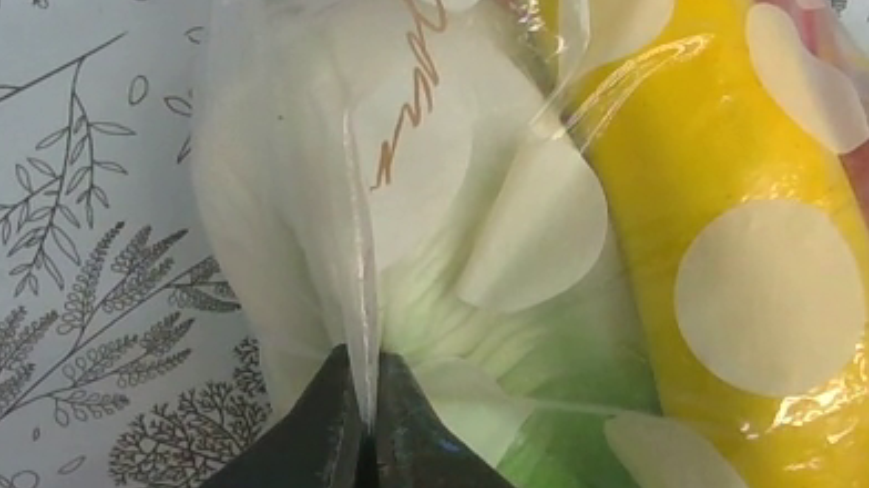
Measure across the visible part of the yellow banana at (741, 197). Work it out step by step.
True span ~ 3.6 cm
Opposite edges: (619, 238), (840, 165)
Span in the image = sqrt((840 - 619)**2 + (238 - 165)**2) = 233 px
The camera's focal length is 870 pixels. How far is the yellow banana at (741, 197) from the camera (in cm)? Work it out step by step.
Depth = focal length * true span / span in the image = 870 * 3.6 / 233 = 13.4 cm
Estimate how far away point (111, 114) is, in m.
0.184
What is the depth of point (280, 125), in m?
0.138
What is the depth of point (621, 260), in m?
0.141
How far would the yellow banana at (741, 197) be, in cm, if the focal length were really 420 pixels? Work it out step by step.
Depth = focal length * true span / span in the image = 420 * 3.6 / 233 = 6.5 cm
